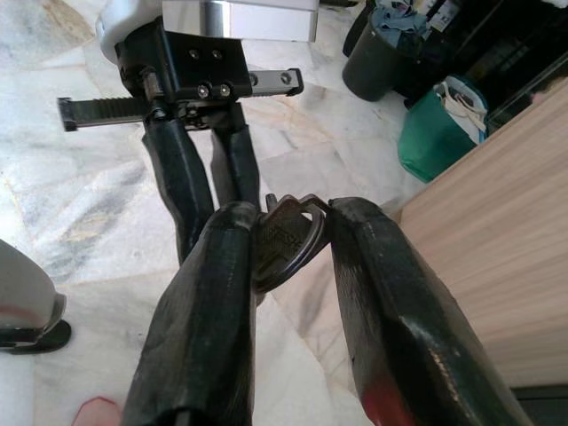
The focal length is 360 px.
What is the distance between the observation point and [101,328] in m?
0.769

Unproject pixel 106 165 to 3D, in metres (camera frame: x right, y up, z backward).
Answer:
(-0.479, 0.118, -0.959)

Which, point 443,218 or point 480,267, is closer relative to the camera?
point 480,267

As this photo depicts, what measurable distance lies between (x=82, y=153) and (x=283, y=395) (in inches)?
31.75

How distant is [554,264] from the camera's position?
57.9cm

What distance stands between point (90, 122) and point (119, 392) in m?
0.755

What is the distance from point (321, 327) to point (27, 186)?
0.820m

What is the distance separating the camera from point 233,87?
16.1 cm

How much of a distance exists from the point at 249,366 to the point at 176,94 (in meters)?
0.118

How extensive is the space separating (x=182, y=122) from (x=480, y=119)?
1511 mm

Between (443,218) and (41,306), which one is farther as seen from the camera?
(443,218)

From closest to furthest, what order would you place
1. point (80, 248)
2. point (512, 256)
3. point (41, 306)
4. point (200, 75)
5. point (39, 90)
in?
point (200, 75) < point (41, 306) < point (512, 256) < point (80, 248) < point (39, 90)

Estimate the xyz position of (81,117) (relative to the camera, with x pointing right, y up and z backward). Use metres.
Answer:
(-0.082, 0.037, -0.144)

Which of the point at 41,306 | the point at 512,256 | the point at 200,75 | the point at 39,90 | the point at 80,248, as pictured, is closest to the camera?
the point at 200,75

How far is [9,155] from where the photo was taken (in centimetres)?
87.9

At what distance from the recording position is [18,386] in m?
0.672

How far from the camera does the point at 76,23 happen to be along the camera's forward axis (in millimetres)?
1169

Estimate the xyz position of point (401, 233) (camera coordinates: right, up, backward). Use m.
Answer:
(0.024, -0.005, -0.074)

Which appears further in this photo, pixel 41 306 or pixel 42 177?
pixel 42 177

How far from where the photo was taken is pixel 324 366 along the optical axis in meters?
0.917

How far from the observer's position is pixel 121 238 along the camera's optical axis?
2.887 feet

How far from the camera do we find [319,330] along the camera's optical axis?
95.9cm

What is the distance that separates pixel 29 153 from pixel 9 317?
0.687 meters
